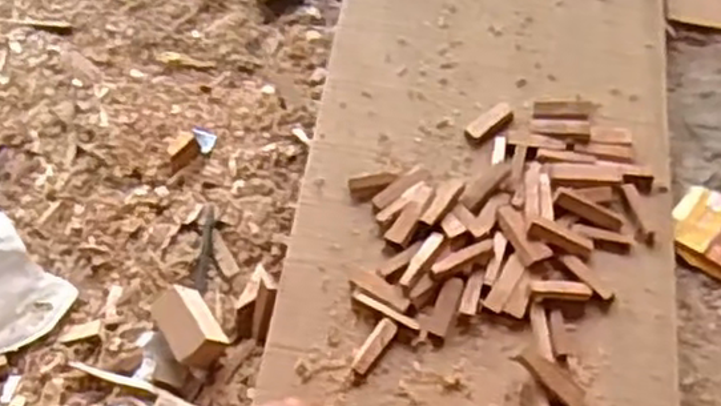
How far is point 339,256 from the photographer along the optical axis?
0.69 meters

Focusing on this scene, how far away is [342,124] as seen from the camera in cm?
74.7

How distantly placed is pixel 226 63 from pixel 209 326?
0.928 feet

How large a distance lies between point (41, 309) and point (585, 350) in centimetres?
40.9

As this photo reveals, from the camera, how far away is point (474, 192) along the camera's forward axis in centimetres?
71.3

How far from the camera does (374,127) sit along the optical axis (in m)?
0.75

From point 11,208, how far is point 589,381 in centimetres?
47.0

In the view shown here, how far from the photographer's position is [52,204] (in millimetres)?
753

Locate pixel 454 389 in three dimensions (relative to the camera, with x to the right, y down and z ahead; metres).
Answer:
(0.061, 0.126, 0.643)

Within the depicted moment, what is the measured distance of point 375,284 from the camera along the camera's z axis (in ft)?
2.21

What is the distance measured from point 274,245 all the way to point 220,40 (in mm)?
248

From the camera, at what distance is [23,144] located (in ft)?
2.55

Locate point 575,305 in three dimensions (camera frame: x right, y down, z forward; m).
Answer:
(0.149, 0.072, 0.681)

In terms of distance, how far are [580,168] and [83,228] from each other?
1.314ft

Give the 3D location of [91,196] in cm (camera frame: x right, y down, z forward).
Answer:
(-23.1, -0.5, 76.2)

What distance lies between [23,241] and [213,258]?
15.7 centimetres

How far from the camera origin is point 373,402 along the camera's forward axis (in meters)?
0.63

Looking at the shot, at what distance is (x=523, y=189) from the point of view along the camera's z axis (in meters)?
0.72
